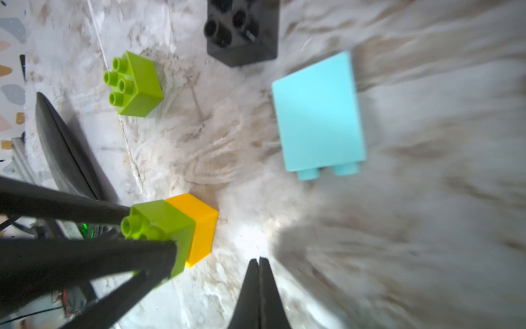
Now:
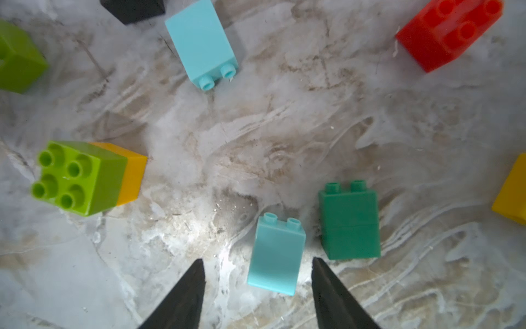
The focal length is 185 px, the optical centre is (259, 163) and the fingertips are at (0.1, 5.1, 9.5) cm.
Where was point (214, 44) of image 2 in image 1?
[337, 136]
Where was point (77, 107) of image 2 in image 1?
[176, 143]
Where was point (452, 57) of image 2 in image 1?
out of view
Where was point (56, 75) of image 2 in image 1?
[167, 107]
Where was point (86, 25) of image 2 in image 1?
[196, 62]
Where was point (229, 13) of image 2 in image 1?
[372, 69]
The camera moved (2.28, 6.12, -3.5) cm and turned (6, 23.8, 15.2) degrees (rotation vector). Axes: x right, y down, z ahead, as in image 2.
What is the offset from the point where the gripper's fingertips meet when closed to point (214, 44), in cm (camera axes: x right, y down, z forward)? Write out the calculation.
Same point in image 1: (337, 136)
Lens distortion: small
Without the rotation = (337, 136) rotated by (-6, -23.8, -15.2) degrees = (250, 149)
Parallax in y = 149 - 44 = 105 px
Pixels from centre = 149 - 163 = -14 px
Depth = (focal length · move down - pixels from centre · move ahead) / parallax = (185 · 6.12 - (-14) · (-3.5)) / 105 = (1132.2 - 49) / 105 = 1083.2 / 105 = 10.3 cm
Right of the camera ≈ -2.5 cm
Down from the camera ≈ -6.2 cm
From the fingertips = (right, down, depth) - fingertips = (-2.5, -6.2, 10.3) - (0.1, 5.1, 9.5) = (-2.6, -11.3, 0.8) cm
Would the fingertips close on that exact spot? no
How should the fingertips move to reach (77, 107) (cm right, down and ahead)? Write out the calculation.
Same point in image 1: (176, 143)
Lens distortion: small
Without the rotation = (176, 143) rotated by (-6, -23.8, -15.2) degrees = (54, 202)
Parallax in y = 202 - 107 = 95 px
Pixels from centre = 202 - 163 = 39 px
Depth = (focal length · move down - pixels from centre · move ahead) / parallax = (185 · 6.12 - 39 · (-3.5)) / 95 = (1132.2 - (-136.5)) / 95 = 1268.7 / 95 = 13.4 cm
Right of the camera ≈ -13.2 cm
Down from the camera ≈ -3.8 cm
From the fingertips = (right, down, depth) - fingertips = (-13.2, -3.8, 13.4) - (0.1, 5.1, 9.5) = (-13.3, -8.9, 3.9) cm
Would the fingertips close on that exact spot? no
